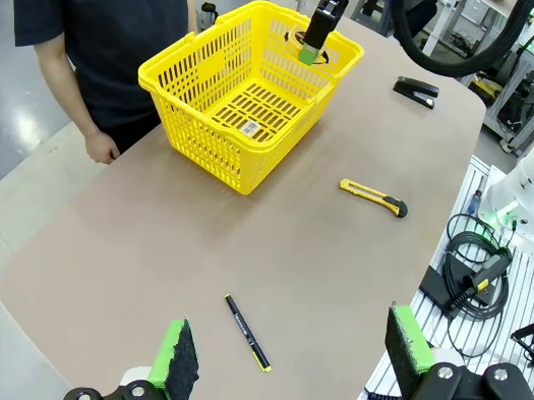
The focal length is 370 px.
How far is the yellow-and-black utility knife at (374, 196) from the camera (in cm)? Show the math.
Actual size ≈ 14.4 cm
Edge pixels: (342, 180), (407, 212)
Size in the image = √((407 − 342)² + (212 − 180)²) = 72 px
Distance from the camera = focal length × actual size ÷ size in the image = 370 × 14.4 ÷ 72 = 74.0 cm
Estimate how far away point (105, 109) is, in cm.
79.9
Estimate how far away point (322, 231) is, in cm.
65.4
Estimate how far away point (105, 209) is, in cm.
61.3
